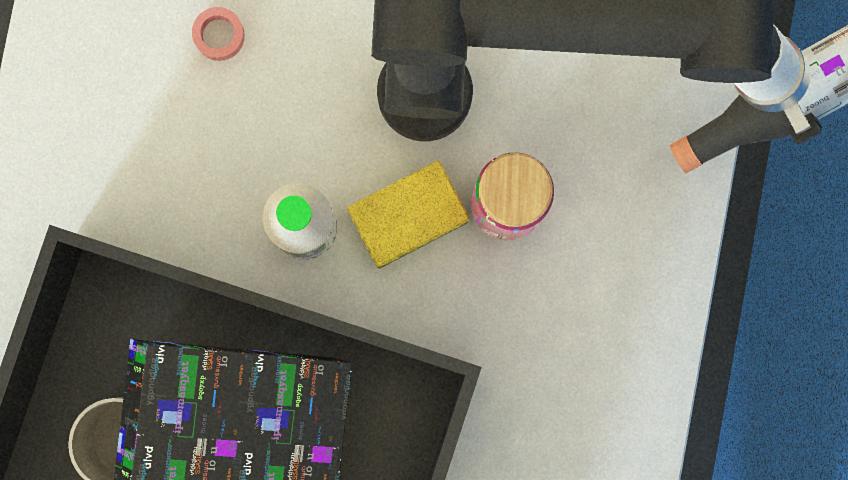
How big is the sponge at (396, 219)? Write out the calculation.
Actual size ≈ 9.7 cm
Edges: (362, 238), (455, 190)
Size in the image = sqrt((455 - 362)^2 + (238 - 190)^2) = 105 px
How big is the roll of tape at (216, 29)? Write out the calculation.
Actual size ≈ 5.1 cm
Edges: (206, 9), (230, 57)
Size in the image = sqrt((230 - 206)^2 + (57 - 9)^2) = 54 px
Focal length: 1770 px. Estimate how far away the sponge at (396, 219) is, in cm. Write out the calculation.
Distance from the camera = focal length * actual size / size in the image = 1770 * 9.7 / 105 = 163.5 cm
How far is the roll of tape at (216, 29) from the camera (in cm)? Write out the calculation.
Distance from the camera = focal length * actual size / size in the image = 1770 * 5.1 / 54 = 167.2 cm
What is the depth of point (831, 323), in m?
1.92
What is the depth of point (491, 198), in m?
1.53
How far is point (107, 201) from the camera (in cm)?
167.9
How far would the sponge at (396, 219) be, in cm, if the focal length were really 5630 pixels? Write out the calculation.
Distance from the camera = focal length * actual size / size in the image = 5630 * 9.7 / 105 = 520.1 cm
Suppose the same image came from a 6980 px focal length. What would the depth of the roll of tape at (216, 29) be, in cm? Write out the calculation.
Distance from the camera = focal length * actual size / size in the image = 6980 * 5.1 / 54 = 659.2 cm
